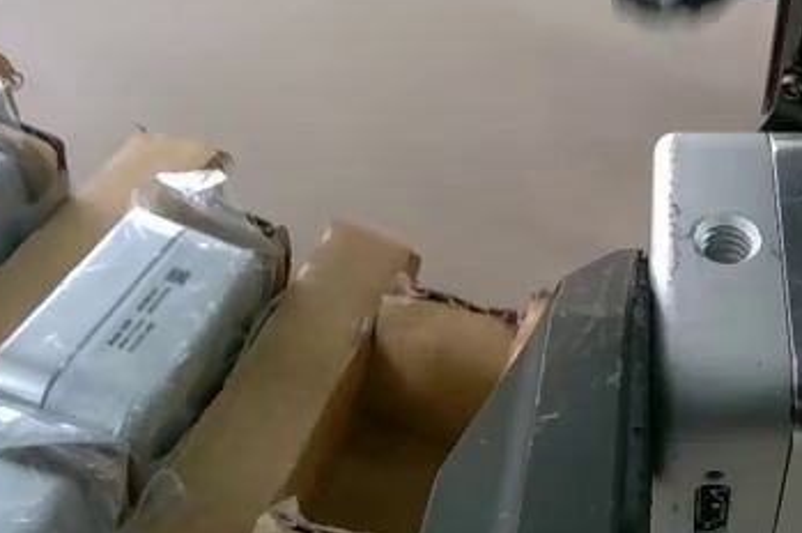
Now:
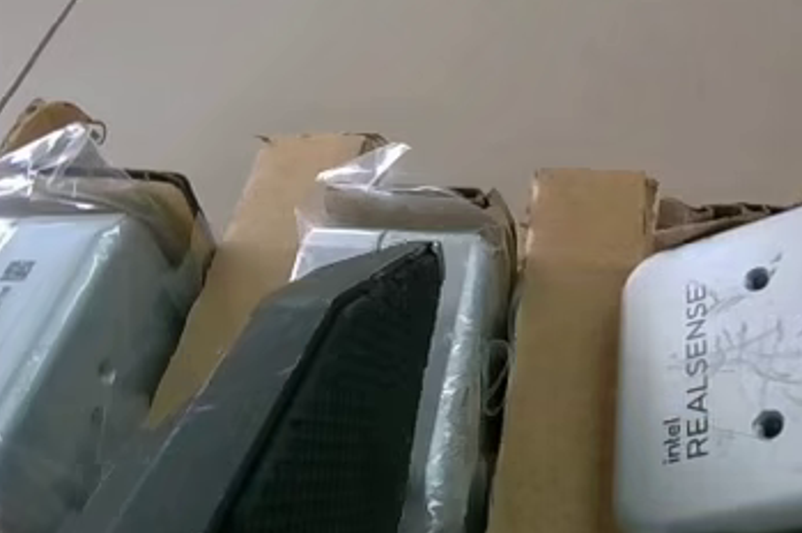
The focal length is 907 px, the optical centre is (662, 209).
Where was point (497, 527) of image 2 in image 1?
[180, 457]
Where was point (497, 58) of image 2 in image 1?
[372, 116]
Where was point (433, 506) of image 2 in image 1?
[129, 422]
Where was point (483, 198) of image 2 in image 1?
[271, 230]
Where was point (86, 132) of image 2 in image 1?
[3, 85]
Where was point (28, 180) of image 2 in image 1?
out of view
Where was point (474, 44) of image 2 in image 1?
[359, 99]
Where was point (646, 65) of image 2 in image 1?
[487, 161]
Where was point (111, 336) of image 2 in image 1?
out of view
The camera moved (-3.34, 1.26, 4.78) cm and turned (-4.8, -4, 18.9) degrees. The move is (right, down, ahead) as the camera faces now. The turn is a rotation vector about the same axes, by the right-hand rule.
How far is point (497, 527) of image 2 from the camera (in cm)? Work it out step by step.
Same point in image 1: (180, 457)
Lens distortion: small
With the camera's turn undone = (180, 457) rotated by (4.8, 4, -18.9) degrees = (355, 496)
Parallax in x = 355 − 497 = -142 px
Pixels from centre = 355 − 662 = -307 px
Depth = (focal length × move right − pixels from centre × move ahead) ÷ parallax = (907 × (-3.34) − (-307) × 4.78) ÷ (-142) = (-3029.38 − (-1467.46)) ÷ (-142) = -1561.92 ÷ (-142) = 11.0 cm
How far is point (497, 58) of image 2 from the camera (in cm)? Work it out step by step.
Same point in image 1: (372, 116)
Lens distortion: small
With the camera's turn undone = (372, 116) rotated by (4.8, 4, -18.9) degrees = (411, 130)
Parallax in x = 411 − 497 = -86 px
Pixels from centre = 411 − 662 = -251 px
Depth = (focal length × move right − pixels from centre × move ahead) ÷ parallax = (907 × (-3.34) − (-251) × 4.78) ÷ (-86) = (-3029.38 − (-1199.78)) ÷ (-86) = -1829.6 ÷ (-86) = 21.3 cm
